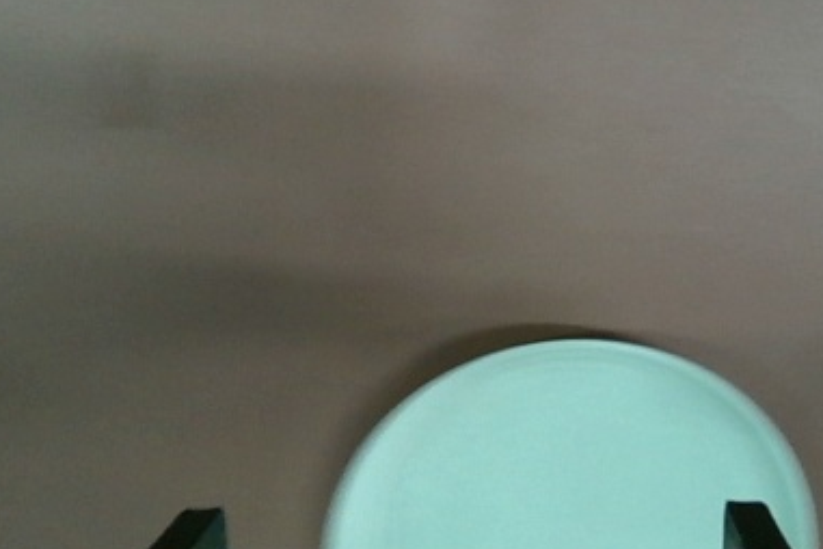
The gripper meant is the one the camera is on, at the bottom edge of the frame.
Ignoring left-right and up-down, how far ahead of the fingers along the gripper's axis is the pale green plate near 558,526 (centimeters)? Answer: 18.8 centimeters.
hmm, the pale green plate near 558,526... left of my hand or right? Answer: Right.
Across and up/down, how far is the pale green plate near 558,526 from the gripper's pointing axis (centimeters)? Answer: Right 2.1 centimeters, down 9.2 centimeters.
